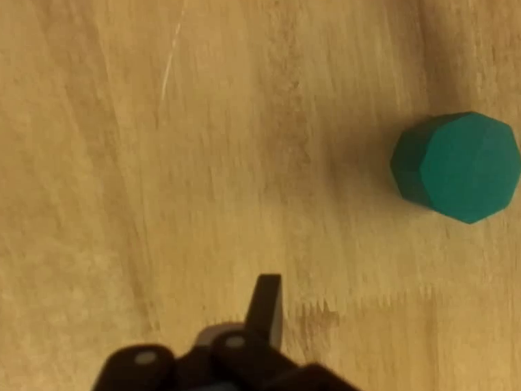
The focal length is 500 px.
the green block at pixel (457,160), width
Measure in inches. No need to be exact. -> ~2 inches
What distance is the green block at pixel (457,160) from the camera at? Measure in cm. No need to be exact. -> ~18 centimetres
